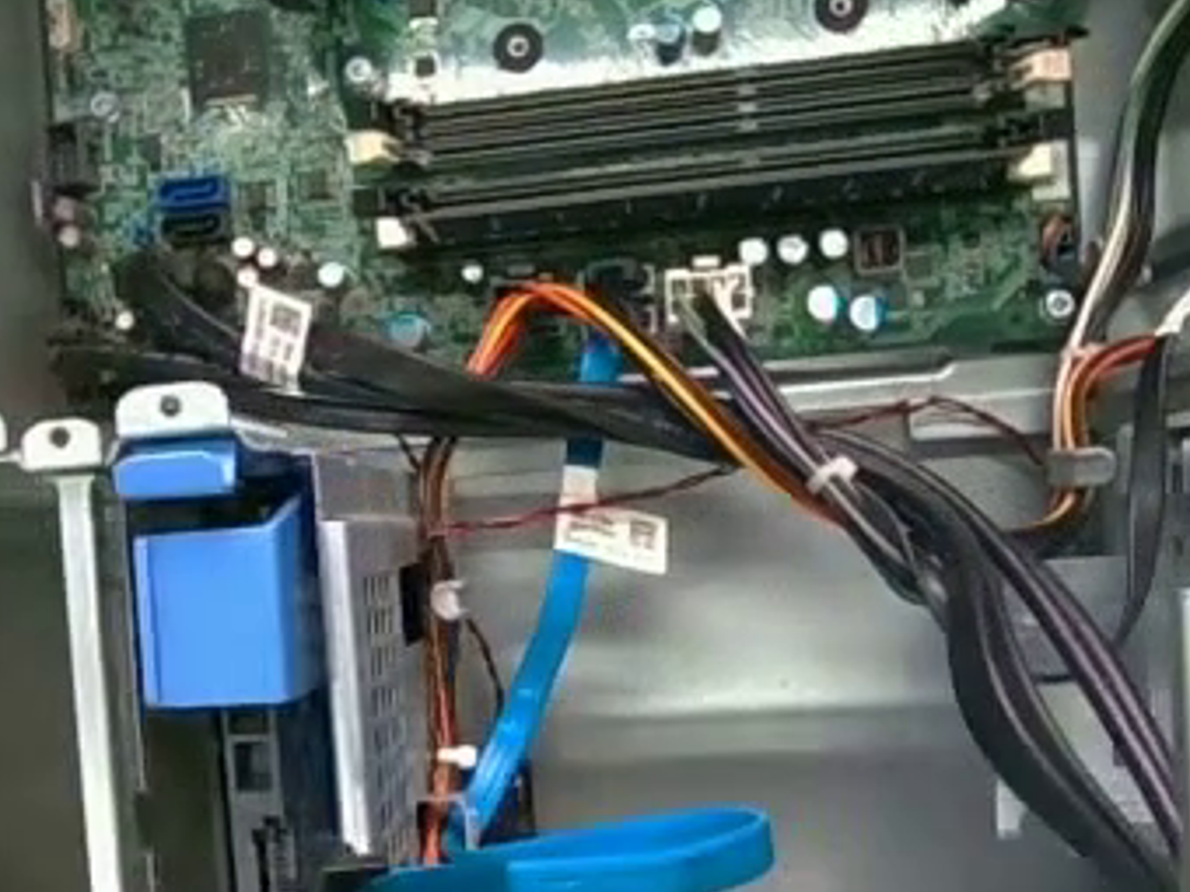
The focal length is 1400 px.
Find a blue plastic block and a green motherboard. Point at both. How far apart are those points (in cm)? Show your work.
Blue plastic block: pixel (229, 596), depth ≈ 20.6 cm
Green motherboard: pixel (572, 8), depth ≈ 33.0 cm
Gap across the image ≈ 15.4 cm
Depth gap = 33.0 − 20.6 = 12.4 cm
Distance = √(gap across the image² + depth gap²) = √(15.4² + 12.4²) = 19.8 cm
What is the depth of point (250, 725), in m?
0.211
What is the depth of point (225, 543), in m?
0.206
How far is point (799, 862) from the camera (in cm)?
34.8
